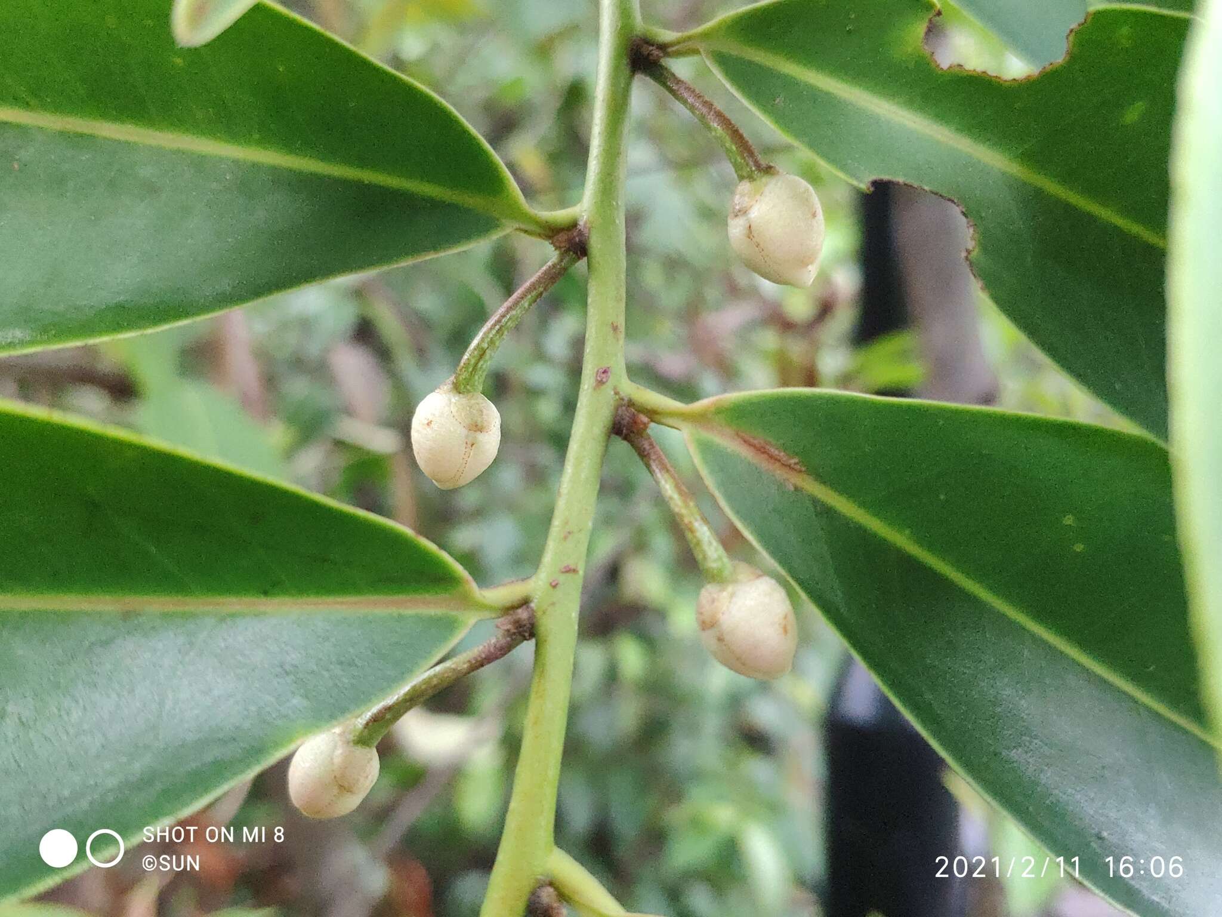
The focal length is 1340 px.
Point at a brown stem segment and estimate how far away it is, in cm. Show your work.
Pixel: (444, 676)
Opposite edges: (352, 739), (533, 617)
Size in the image = √((533 − 352)² + (739 − 617)²) = 218 px
True size ≈ 1.5 cm
Depth = focal length × true size / size in the image = 1340 × 1.5 / 218 = 9.2 cm
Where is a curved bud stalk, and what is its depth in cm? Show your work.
Pixel: (731, 588)
Opposite edges: (623, 408), (780, 676)
Size in the image = √((780 − 623)² + (676 − 408)²) = 311 px
True size ≈ 2.2 cm
Depth = focal length × true size / size in the image = 1340 × 2.2 / 311 = 9.5 cm
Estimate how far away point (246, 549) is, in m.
0.091
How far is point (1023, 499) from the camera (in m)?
0.087
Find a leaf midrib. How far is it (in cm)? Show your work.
Pixel: (926, 559)
Opposite edges: (681, 423), (1219, 739)
Size in the image = √((1219 − 681)² + (739 − 423)²) = 624 px
True size ≈ 4.2 cm
Depth = focal length × true size / size in the image = 1340 × 4.2 / 624 = 9.0 cm
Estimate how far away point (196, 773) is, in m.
0.086
